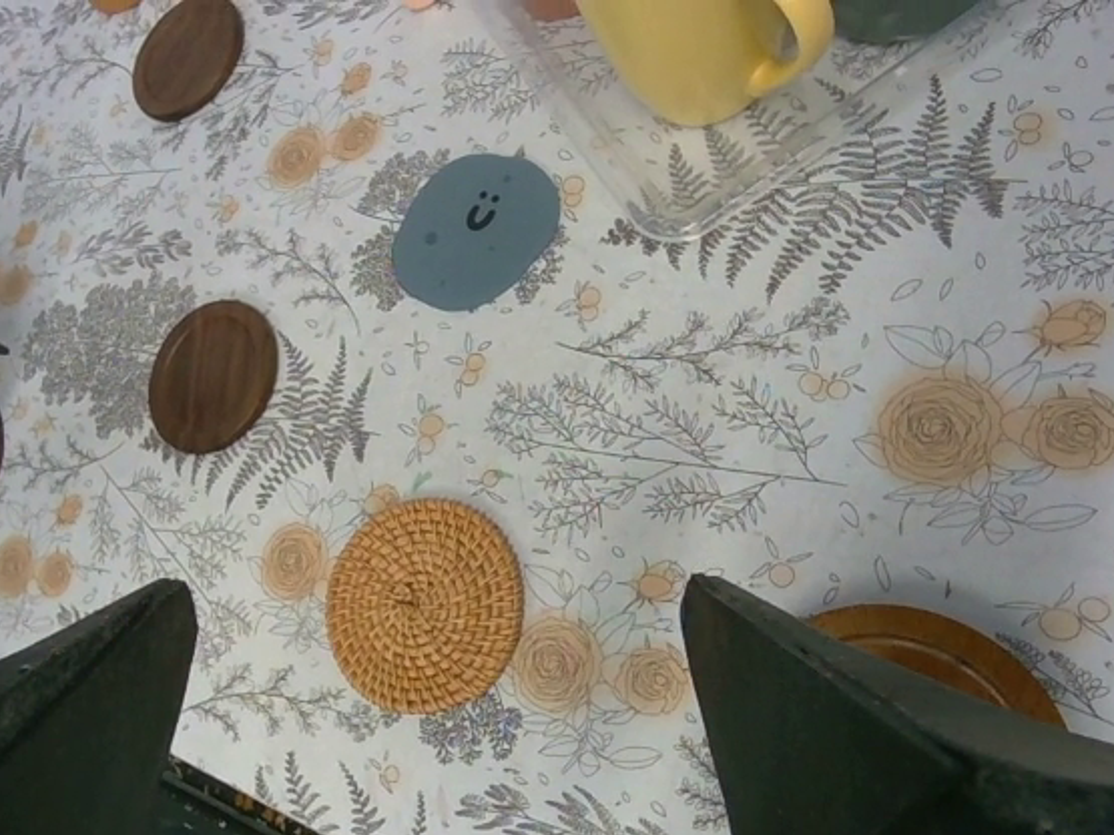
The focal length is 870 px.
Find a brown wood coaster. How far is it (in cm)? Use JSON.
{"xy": [904, 633], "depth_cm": 29.9}
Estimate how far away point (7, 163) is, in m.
0.639
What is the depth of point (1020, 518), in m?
0.300
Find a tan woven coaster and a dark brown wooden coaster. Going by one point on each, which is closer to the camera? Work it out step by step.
Tan woven coaster: at (424, 583), depth ≈ 39.5 cm
Dark brown wooden coaster: at (217, 360), depth ≈ 48.6 cm
Comparison: 39.5 < 48.6
Answer: tan woven coaster
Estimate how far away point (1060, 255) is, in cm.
31.2
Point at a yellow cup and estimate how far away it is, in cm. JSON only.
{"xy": [691, 49], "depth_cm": 33.2}
